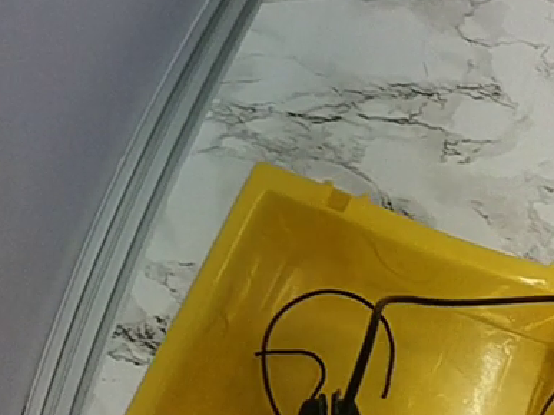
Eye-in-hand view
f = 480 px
[request] Tell me the distance between the camera and the spot at (388, 22). Tell me briefly.
[reply] About 285mm from the camera.
[request] Tell me the distance from the viewpoint to the spot at (464, 289). Answer in a sentence.
[reply] It's about 169mm away.
[request] What is the Euclidean distance between the spot at (417, 192) and the spot at (388, 22)? Tell me briefly.
[reply] About 117mm apart.
[request] Judging by depth only, is the spot at (496, 272) nearer to the viewer than the spot at (417, 192)? Write 1 for yes and 0 for no.
[reply] 1
[request] How far from the spot at (30, 398) is the spot at (464, 289)? Tell me briefly.
[reply] Straight line: 285mm.
[request] What's the z-distance of the spot at (307, 19) from the camera? Answer in a sentence.
[reply] It's roughly 296mm from the lens.
